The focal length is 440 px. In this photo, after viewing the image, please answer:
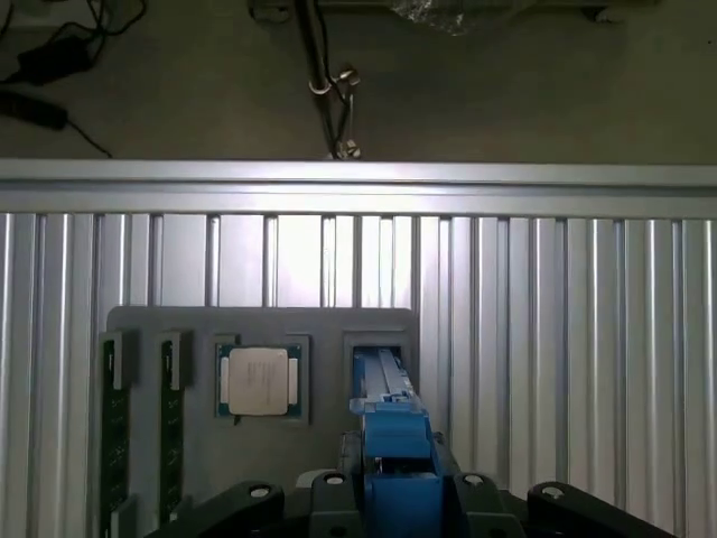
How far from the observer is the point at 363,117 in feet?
3.70

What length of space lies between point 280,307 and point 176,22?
1169 mm

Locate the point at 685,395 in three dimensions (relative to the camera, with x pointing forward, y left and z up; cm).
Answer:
(29.8, -22.4, -8.3)

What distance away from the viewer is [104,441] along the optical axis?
0.27 metres

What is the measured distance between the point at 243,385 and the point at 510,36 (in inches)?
47.68

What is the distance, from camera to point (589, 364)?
0.30 metres

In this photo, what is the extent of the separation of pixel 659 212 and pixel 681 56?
46.94 inches

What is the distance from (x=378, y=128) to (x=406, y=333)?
0.93 metres

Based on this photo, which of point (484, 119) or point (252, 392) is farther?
point (484, 119)

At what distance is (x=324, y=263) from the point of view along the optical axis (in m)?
0.30

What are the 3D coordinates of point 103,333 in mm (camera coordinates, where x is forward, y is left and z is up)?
(268, 155, -36)

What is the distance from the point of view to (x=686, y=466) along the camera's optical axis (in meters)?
0.29

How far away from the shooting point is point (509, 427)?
29.6 cm

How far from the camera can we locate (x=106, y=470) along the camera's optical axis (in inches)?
10.65

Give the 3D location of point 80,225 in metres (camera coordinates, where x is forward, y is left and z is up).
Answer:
(0.299, 0.190, 0.033)

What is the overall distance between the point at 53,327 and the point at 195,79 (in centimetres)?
102.3

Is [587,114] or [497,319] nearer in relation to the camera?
[497,319]

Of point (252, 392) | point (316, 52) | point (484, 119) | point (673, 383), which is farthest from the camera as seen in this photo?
point (484, 119)

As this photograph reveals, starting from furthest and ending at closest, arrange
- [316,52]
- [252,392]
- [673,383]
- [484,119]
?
[484,119]
[316,52]
[673,383]
[252,392]

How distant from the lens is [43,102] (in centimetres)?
112.0

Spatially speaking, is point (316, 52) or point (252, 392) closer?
point (252, 392)

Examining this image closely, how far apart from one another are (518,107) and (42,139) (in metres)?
1.24

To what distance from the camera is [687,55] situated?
1.15 metres
